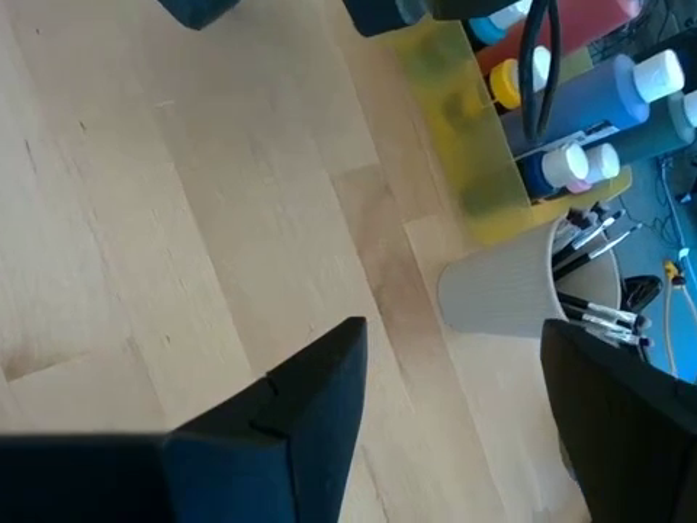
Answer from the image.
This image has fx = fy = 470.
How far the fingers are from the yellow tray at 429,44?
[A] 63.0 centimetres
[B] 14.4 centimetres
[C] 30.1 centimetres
C
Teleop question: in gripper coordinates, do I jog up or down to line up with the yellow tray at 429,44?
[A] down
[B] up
B
